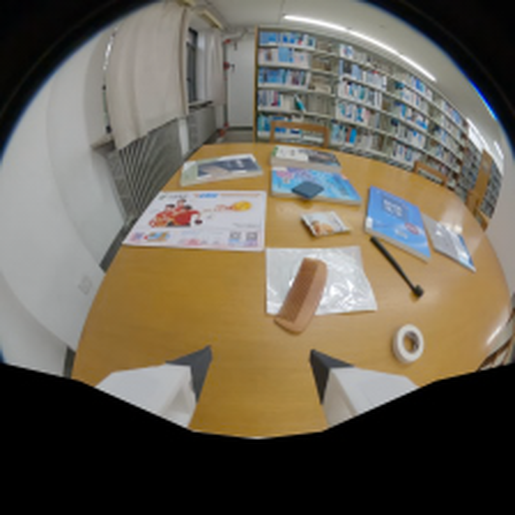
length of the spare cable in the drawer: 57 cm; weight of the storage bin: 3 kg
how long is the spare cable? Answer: 57 cm
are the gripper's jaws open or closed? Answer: they're open, with a clear gap between them.
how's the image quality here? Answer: it's brightly lit but a bit soft, with strong fisheye distortion and dark edges.
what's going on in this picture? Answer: a gripper is reaching over a wooden table scattered with books, a comb, a roll of tape and other small items, in a room lined with bookshelves.
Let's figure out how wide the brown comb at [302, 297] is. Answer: roughly 4.6 cm
